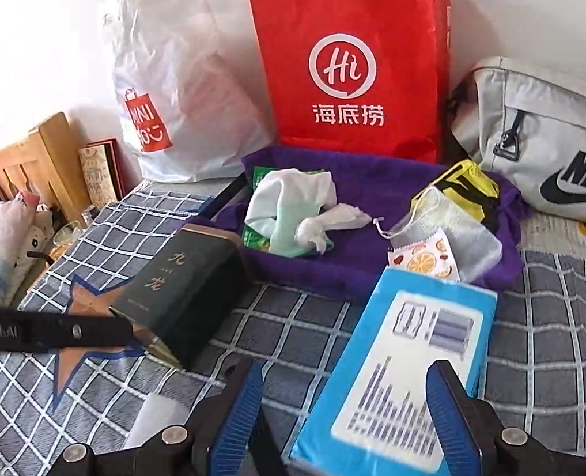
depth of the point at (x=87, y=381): 295 millimetres
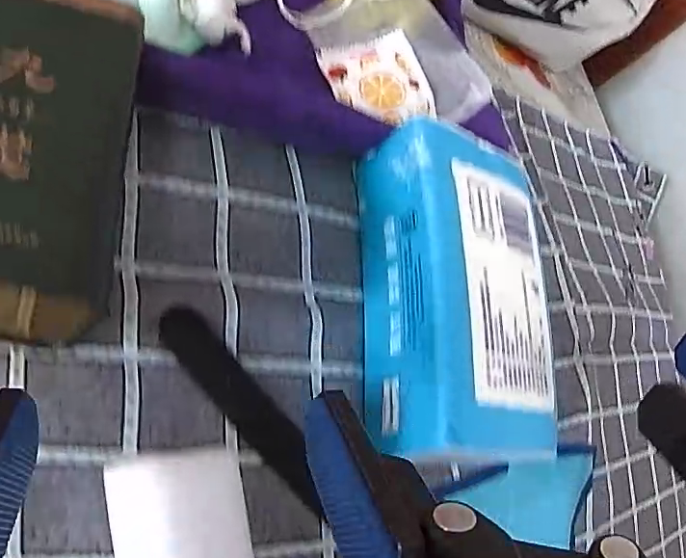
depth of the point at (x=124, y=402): 204 millimetres
